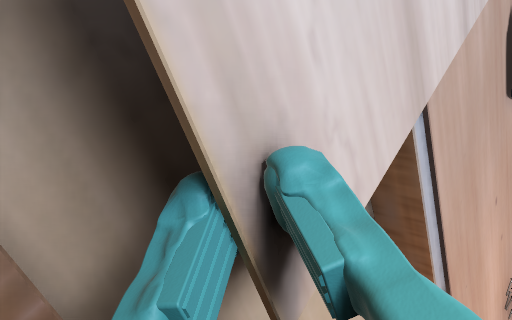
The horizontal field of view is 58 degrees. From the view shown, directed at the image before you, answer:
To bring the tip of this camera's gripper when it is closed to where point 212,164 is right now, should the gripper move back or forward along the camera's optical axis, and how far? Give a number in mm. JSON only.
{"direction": "back", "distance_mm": 22}

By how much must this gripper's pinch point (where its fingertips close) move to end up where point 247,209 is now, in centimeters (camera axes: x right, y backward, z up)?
(-0.2, 1.0, -0.3)

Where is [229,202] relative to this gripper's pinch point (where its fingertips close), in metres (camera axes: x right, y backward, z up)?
(-0.006, 0.016, -0.001)

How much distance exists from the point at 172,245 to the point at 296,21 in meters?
0.07

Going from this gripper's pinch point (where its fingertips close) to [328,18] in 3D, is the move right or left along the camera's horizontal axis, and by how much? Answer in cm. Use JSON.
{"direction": "right", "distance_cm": 2.1}

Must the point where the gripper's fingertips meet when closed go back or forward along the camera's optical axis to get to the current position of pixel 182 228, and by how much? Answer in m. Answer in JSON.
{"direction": "back", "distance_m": 0.018}

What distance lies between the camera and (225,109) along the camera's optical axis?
0.10m

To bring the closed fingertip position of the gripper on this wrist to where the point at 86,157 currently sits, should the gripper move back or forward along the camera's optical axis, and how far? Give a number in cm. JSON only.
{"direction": "forward", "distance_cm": 3.1}

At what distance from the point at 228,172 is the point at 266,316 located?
0.16 meters

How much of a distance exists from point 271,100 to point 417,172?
0.18 meters

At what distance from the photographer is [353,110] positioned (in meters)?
0.15

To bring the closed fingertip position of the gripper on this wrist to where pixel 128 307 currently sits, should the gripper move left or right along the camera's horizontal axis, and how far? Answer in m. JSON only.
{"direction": "left", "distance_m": 0.025}

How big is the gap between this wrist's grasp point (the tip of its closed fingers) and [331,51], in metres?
0.05

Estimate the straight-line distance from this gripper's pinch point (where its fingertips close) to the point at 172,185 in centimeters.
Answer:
6.8

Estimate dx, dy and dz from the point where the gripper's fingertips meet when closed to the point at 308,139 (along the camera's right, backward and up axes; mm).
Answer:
(15, -9, 15)

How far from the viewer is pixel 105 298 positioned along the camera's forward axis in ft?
0.55

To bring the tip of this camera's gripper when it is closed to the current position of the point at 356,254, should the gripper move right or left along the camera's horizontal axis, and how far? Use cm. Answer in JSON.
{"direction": "right", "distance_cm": 1.9}

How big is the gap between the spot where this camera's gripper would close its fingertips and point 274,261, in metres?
0.02

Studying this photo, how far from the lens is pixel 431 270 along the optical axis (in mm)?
312

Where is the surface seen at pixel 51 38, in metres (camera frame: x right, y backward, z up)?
(-0.062, -0.139, 0.037)
